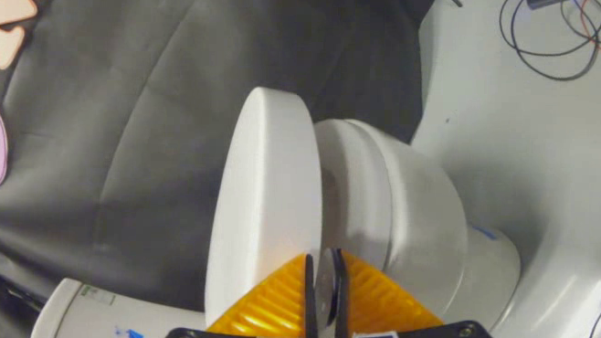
[INFO] depth of the bowl at 403,205: 198 millimeters.
[INFO] the lid at 264,195/the point at 554,142 farther from lens: The point at 554,142.
[INFO] the point at 370,173 z distance from camera: 212 millimeters.
[INFO] farther-by the point at 369,100 vs the point at 189,49: 152 millimeters.
